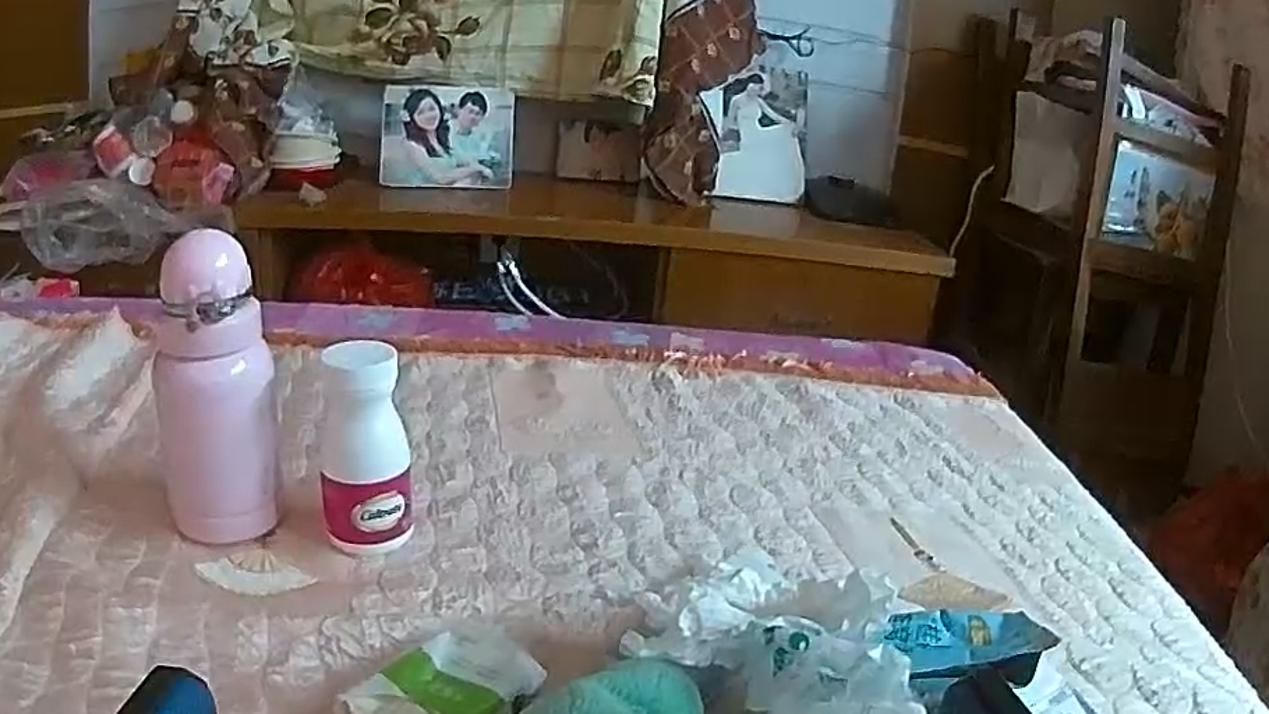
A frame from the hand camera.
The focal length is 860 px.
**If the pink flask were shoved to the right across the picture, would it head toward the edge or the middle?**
The middle.

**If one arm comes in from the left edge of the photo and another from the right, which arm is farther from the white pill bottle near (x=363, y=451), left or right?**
Right.

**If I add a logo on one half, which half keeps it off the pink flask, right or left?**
Right.

